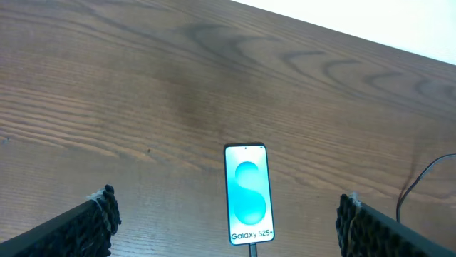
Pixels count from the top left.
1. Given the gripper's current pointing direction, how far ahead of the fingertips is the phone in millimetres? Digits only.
217
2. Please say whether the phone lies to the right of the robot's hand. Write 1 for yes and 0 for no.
1
